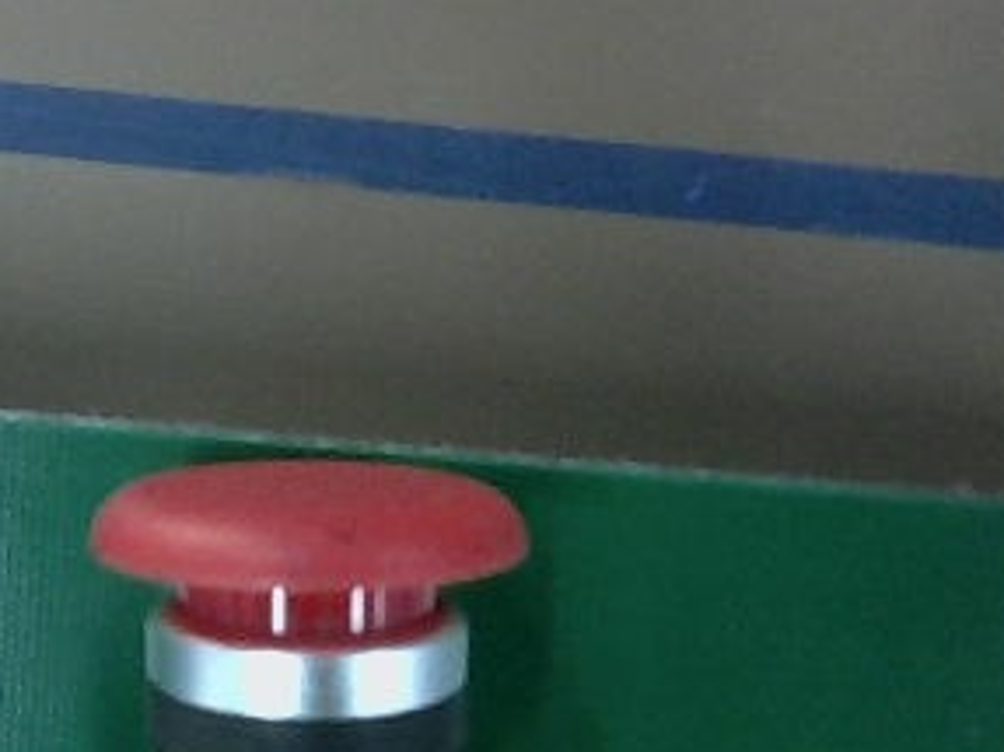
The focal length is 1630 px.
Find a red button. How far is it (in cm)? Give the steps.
Pixel: (278, 550)
Opposite edges: (92, 541), (522, 559)
Span in pixels = √((522 − 92)² + (559 − 541)²) = 430 px
Actual span ≈ 4.3 cm
Distance from the camera = focal length × actual span ÷ span in pixels = 1630 × 4.3 ÷ 430 = 16.3 cm
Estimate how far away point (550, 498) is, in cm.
17.0
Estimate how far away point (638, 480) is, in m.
0.17
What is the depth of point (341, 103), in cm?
23.5
